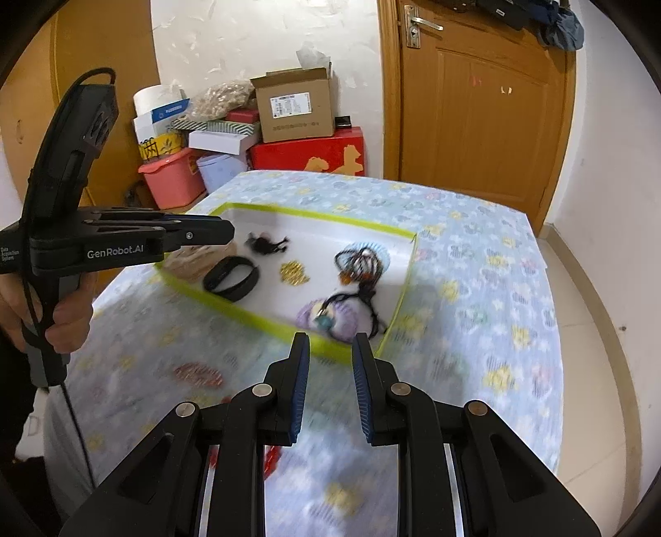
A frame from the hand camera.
| the dark hair clip @ (266, 244) camera distance | 11.5 in |
| the wooden door @ (483, 115) camera distance | 27.8 in |
| the purple coil @ (339, 318) camera distance | 8.5 in |
| the red box @ (310, 152) camera distance | 31.2 in |
| the spot at (197, 376) camera distance | 7.5 in |
| the spot at (368, 321) camera distance | 8.6 in |
| farther from lens, the spot at (296, 84) or the spot at (455, 251) | the spot at (296, 84) |
| the spot at (438, 174) distance to camera | 36.5 in |
